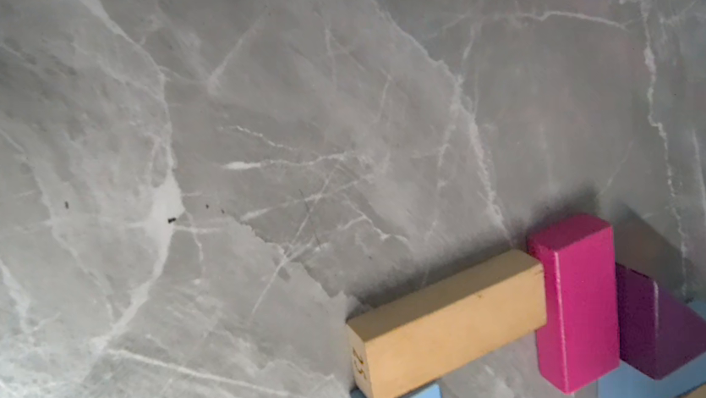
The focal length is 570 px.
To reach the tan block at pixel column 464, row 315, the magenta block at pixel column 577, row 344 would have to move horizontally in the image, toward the left.
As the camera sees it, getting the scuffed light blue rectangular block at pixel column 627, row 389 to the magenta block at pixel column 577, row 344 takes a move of 3.0 cm left, 2.4 cm up and 1.7 cm back.
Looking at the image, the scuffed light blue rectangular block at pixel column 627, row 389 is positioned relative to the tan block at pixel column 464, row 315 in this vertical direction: down.
